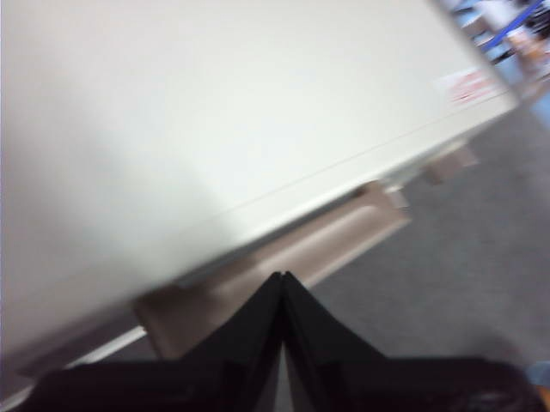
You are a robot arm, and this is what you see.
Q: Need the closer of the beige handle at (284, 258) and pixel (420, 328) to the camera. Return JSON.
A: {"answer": "beige handle at (284, 258)"}
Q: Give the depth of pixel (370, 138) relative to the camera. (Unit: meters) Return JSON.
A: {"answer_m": 0.201}
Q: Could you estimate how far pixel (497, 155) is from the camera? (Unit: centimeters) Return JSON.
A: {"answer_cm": 61.3}
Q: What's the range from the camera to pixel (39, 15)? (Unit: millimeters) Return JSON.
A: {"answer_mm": 155}
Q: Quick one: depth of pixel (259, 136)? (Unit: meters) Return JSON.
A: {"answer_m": 0.173}
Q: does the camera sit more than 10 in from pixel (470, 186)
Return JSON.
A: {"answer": true}
